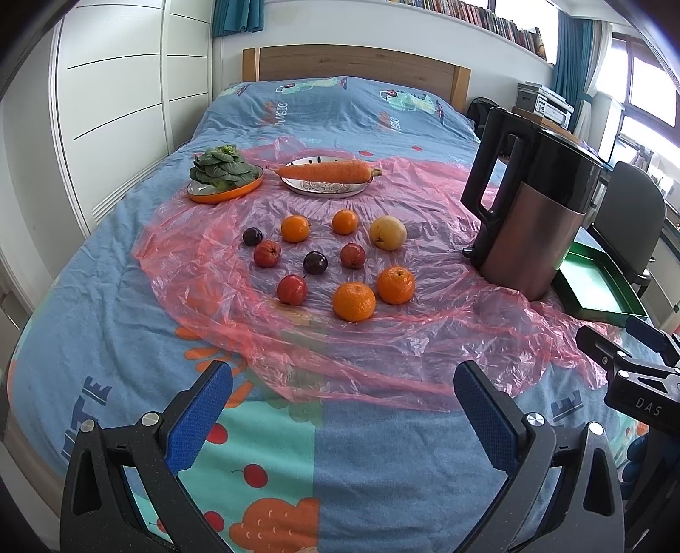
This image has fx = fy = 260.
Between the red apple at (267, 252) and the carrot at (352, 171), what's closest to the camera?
The red apple

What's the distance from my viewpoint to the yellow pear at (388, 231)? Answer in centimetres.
34.8 centimetres

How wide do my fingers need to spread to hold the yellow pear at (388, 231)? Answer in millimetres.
52 millimetres

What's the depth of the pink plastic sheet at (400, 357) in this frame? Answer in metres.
0.242 metres

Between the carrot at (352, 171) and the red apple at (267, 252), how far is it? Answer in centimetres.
27.6 centimetres

